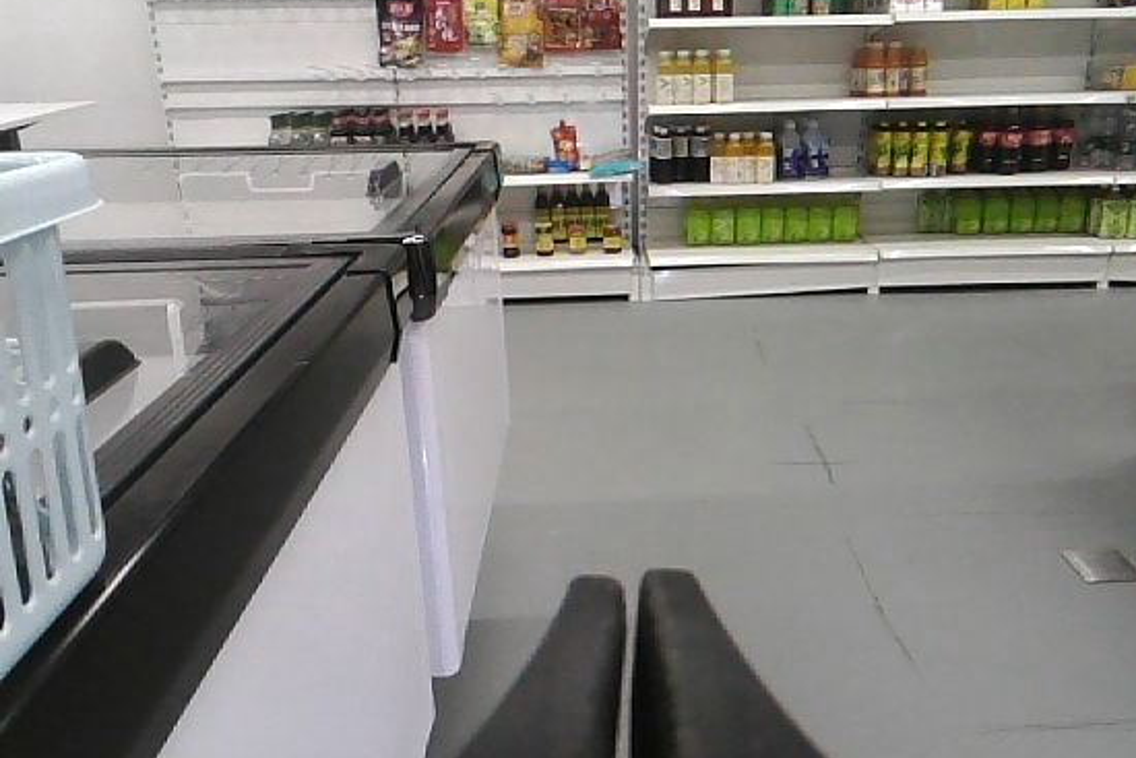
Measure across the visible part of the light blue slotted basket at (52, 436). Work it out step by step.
True size ≈ 15.7 cm
Endpoints: (52, 151), (52, 622)
Size in the image = 622 - 151 = 471 px
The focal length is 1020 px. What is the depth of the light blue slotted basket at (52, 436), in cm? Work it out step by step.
Distance = focal length · true size / size in the image = 1020 · 15.7 / 471 = 34.0 cm
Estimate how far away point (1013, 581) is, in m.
2.000
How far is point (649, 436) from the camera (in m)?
2.732
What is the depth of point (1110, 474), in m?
2.460
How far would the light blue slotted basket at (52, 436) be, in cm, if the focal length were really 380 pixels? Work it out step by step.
Distance = focal length · true size / size in the image = 380 · 15.7 / 471 = 12.7 cm
